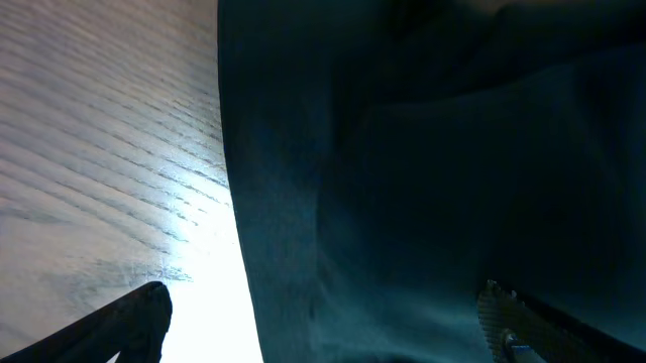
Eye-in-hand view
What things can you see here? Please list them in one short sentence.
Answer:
I can see a dark cloth, a wood-grain surface and the tips of two black gripper fingers.
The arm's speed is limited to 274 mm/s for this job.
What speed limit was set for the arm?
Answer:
274 mm/s
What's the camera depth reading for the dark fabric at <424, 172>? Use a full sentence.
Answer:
The camera is separated from the dark fabric at <424, 172> by 13 centimeters.
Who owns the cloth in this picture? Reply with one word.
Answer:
Unknown
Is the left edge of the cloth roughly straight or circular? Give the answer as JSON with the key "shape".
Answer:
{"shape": "roughly straight"}
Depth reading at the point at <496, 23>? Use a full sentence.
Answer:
The range from the camera to the point at <496, 23> is 12 centimeters.
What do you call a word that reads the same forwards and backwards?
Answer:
A word that reads the same both ways is called a palindrome.
